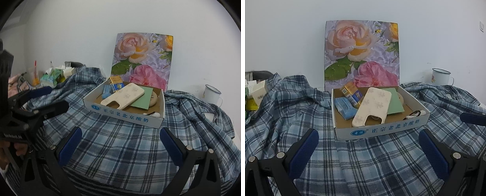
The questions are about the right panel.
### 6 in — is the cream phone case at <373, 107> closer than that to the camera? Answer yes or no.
no

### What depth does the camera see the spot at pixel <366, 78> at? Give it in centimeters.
45.7 cm

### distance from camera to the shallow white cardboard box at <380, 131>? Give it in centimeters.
25.4 cm

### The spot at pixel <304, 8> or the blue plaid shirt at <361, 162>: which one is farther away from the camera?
the spot at pixel <304, 8>

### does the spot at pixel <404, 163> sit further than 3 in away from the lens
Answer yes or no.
yes

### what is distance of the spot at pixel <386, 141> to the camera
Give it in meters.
0.250 m

